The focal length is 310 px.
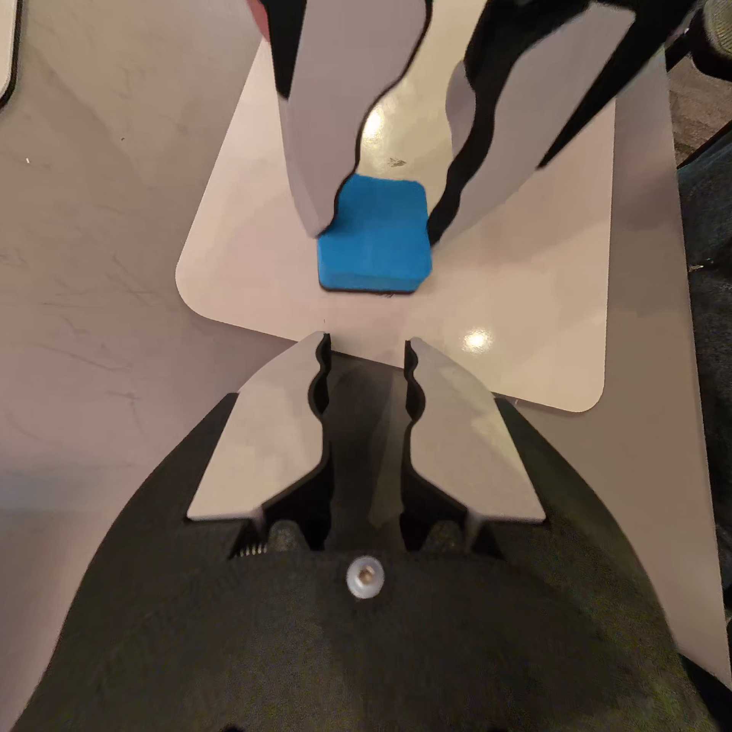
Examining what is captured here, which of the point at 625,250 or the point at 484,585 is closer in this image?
the point at 484,585

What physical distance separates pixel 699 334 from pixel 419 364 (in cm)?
21.7

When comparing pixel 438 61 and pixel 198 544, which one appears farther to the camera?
pixel 438 61

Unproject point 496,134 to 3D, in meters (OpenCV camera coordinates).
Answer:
(0.042, -0.074, 0.098)

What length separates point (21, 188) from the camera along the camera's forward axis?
12.9 centimetres

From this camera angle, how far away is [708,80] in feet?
5.085

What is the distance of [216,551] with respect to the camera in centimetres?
5.6

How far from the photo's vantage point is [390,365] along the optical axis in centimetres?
15.0

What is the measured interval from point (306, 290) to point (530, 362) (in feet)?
0.407

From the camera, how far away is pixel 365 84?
0.082 metres

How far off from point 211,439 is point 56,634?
0.348ft

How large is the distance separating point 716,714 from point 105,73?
0.409 m

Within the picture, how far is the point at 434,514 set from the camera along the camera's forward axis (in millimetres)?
70

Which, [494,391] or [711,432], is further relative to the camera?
[711,432]

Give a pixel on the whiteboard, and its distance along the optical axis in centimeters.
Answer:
(535, 317), 17.3 centimeters

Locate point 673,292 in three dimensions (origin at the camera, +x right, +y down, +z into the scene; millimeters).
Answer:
(199, -48, 199)

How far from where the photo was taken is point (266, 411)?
86mm

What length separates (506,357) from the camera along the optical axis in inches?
6.48
